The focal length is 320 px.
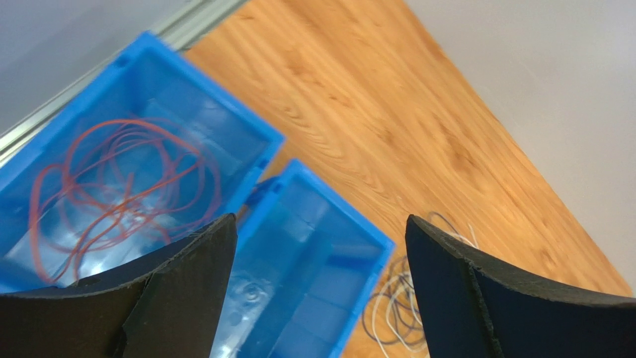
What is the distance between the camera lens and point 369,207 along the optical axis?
0.487 m

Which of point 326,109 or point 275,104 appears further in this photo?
point 326,109

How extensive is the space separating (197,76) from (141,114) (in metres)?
0.116

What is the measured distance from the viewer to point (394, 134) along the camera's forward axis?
531mm

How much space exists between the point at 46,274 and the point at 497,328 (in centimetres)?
38.3

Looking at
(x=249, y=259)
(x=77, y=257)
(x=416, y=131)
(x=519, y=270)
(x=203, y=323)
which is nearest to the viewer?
(x=519, y=270)

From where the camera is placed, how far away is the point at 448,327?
3.85 inches

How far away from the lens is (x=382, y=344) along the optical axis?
46.4 cm

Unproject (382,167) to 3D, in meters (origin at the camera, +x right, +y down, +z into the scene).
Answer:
(0.094, -0.023, 0.509)

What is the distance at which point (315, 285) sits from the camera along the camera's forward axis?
40.7cm

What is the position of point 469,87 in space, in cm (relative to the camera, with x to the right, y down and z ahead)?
(29.3, -18.8, 64.1)

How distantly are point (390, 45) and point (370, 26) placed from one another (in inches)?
1.89

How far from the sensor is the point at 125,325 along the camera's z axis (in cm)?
6.5

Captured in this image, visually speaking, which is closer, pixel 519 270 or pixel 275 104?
pixel 519 270

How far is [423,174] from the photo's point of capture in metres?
0.549

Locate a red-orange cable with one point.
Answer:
(119, 187)

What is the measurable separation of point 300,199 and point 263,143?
0.270 feet

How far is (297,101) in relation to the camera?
456mm
